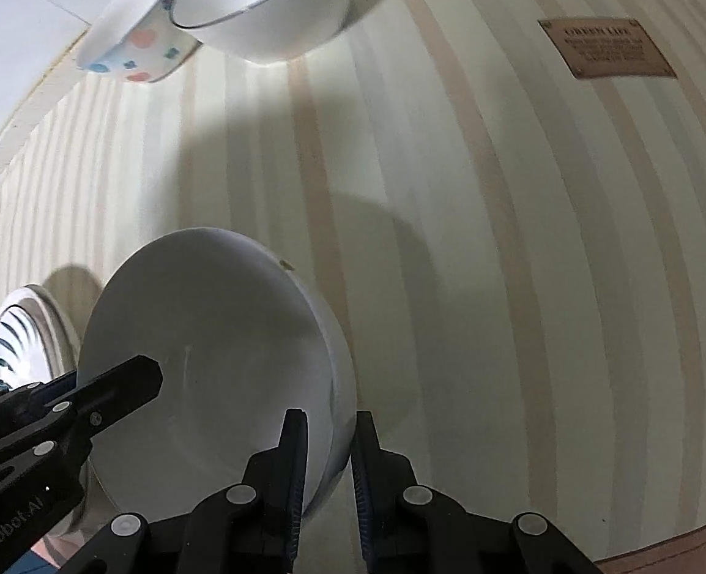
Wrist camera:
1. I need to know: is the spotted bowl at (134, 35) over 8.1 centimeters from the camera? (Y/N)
Y
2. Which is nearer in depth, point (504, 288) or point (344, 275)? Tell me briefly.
That's point (504, 288).
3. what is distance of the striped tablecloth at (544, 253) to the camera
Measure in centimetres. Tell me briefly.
The camera is 14.6 centimeters from the striped tablecloth at (544, 253).
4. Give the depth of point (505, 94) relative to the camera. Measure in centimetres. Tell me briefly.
It's 15.8 centimeters away.
